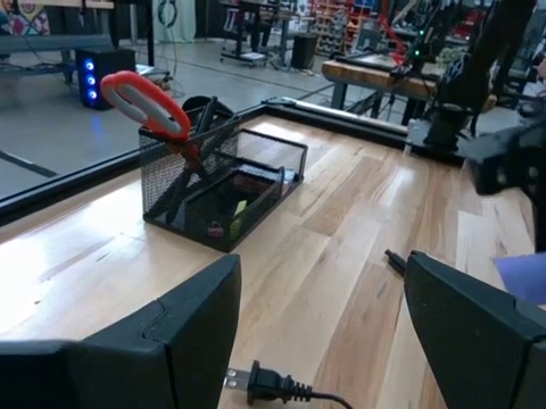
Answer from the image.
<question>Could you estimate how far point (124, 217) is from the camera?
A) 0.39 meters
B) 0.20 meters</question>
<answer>A) 0.39 meters</answer>
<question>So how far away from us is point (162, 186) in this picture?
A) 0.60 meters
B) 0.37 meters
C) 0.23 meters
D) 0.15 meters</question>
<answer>B) 0.37 meters</answer>
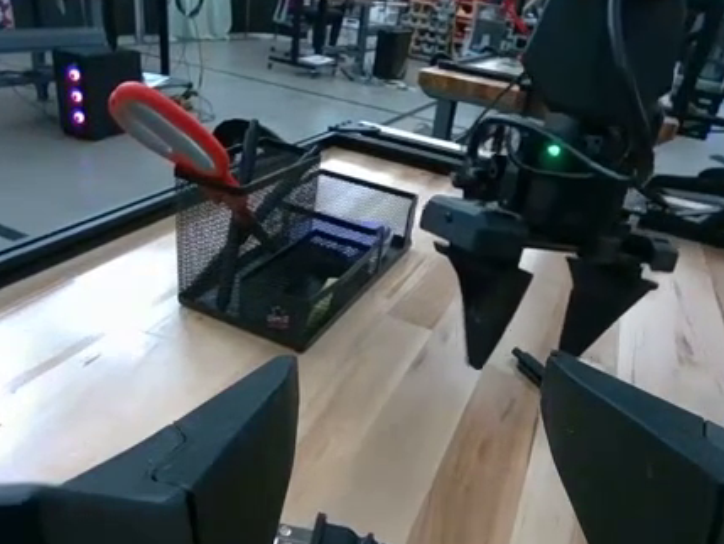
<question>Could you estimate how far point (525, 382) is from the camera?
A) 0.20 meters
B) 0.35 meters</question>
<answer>B) 0.35 meters</answer>
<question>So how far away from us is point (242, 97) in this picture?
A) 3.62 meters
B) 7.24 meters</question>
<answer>A) 3.62 meters</answer>
